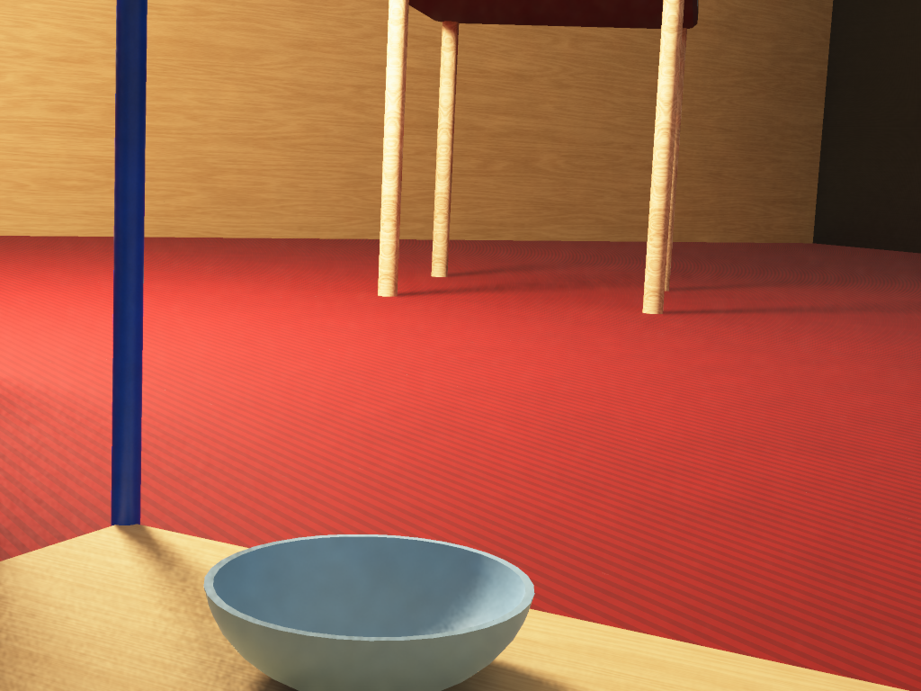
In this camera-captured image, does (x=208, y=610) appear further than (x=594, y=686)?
Yes

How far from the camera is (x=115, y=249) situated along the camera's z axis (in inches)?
22.84

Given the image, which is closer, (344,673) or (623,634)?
(344,673)

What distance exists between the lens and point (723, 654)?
1.538 ft

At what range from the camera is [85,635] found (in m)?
0.458

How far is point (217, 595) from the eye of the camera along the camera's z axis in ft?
1.344

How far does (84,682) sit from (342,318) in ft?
3.784

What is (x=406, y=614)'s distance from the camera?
46.9 cm

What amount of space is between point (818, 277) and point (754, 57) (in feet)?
4.912

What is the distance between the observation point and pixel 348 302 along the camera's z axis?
5.698ft

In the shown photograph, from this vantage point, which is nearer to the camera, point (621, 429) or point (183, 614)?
point (183, 614)

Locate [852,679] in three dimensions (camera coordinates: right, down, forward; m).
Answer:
(0.137, 0.117, 0.451)

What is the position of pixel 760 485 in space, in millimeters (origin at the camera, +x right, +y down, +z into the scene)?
(186, 87, 799)

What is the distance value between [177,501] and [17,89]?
2246 millimetres

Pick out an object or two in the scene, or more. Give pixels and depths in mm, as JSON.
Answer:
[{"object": "bowl", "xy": [368, 605], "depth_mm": 472}]

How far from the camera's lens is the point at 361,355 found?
1.261 metres

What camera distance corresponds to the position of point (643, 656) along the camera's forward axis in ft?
1.520

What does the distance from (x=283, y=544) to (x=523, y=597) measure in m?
0.098
